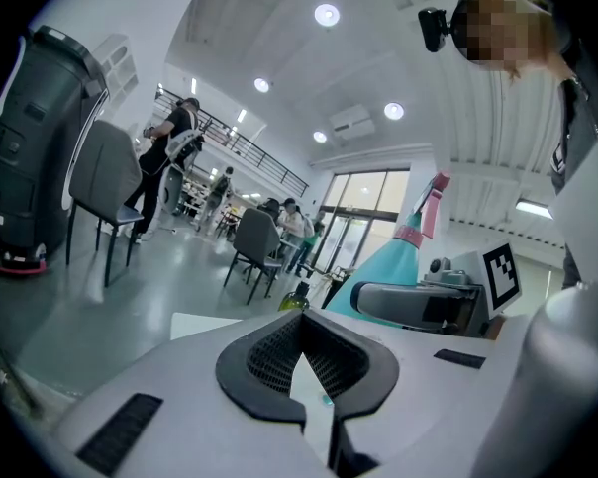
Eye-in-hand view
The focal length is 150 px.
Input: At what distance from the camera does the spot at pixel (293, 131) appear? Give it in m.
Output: 5.741 meters
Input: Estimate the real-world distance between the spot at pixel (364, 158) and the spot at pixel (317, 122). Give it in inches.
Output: 94.6 inches
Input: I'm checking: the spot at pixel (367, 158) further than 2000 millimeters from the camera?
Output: yes
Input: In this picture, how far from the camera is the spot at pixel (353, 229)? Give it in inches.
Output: 197.4 inches
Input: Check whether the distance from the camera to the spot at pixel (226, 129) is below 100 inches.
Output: no
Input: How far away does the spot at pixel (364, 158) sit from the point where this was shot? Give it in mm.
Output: 4995 millimeters
